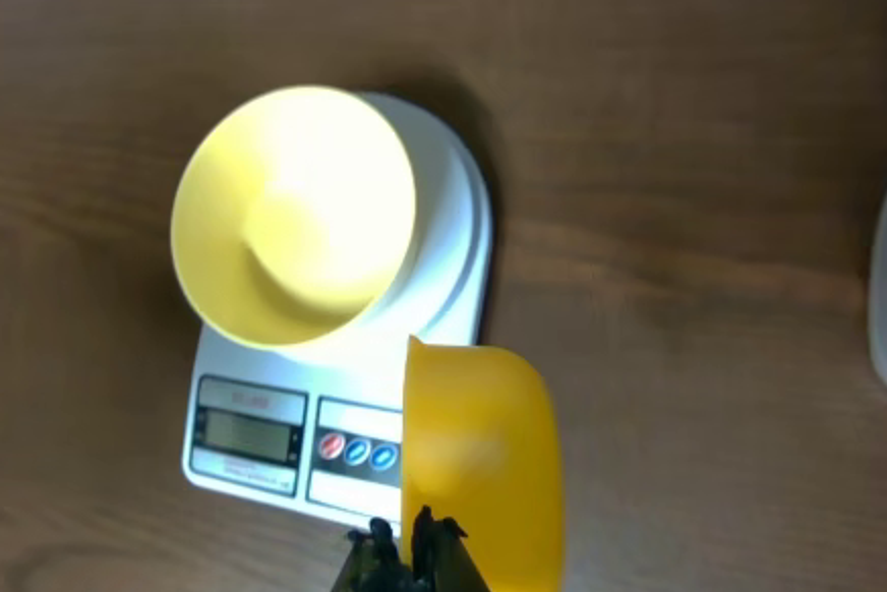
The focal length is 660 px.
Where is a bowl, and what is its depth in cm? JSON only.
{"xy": [298, 196], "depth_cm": 33.9}
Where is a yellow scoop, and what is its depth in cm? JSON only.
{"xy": [483, 454], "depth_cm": 11.6}
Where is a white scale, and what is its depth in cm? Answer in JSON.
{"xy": [293, 446], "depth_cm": 34.6}
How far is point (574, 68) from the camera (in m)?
0.343
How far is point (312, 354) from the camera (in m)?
0.336
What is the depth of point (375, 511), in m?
0.331
